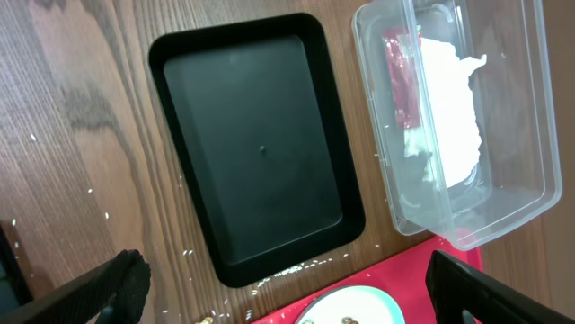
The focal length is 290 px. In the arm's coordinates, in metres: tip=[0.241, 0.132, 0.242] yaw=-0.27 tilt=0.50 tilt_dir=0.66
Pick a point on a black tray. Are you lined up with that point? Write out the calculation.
Black tray: at (243, 75)
Spot straight below the gripper: (217, 178)
Error right in the image ≈ 0.030 m
Error up in the image ≈ 0.120 m
Image right, in the arm's axes = (cos(yaw), sin(yaw)) = (cos(-0.27), sin(-0.27)) = (0.964, -0.267)
Image up, in the arm's axes = (-sin(yaw), cos(yaw)) = (0.267, 0.964)
Move = error right · image right + error up · image up = 0.030 · (0.964, -0.267) + 0.120 · (0.267, 0.964) = (0.061, 0.108) m
New position = tip + move = (0.241, 0.132) + (0.061, 0.108) = (0.302, 0.240) m
Distance to move = √(0.061² + 0.108²) = 0.124 m
Lined up (within 0.02 m)? 0.124 ≥ 0.02, so no
